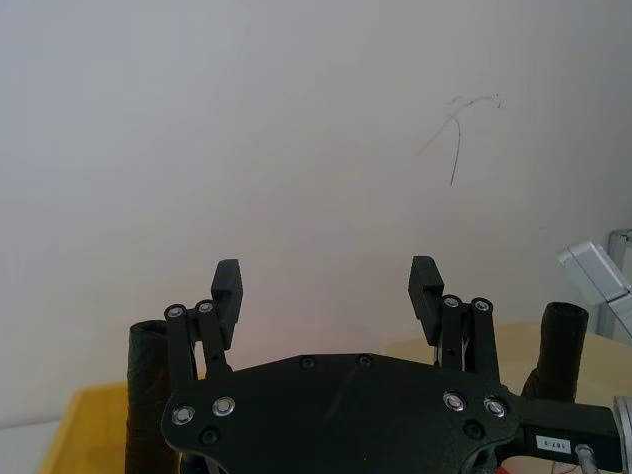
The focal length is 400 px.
**whether point (x=39, y=265) is farther from the viewer than point (x=532, y=107)
1: Yes 2: No**
2

**which is deeper point (x=136, y=215) or point (x=629, y=272)
1: point (x=136, y=215) 2: point (x=629, y=272)**
2

**Next: point (x=501, y=17) or point (x=234, y=127), which is closer to the camera?
1: point (x=501, y=17) 2: point (x=234, y=127)**
2

